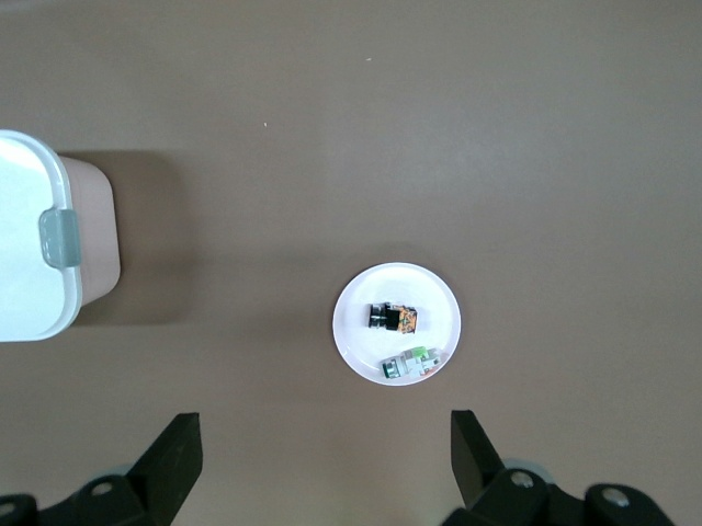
Q1. Before the grasp: does the plate at (406, 284) fit within a 9 cm grip aperture?
A1. no

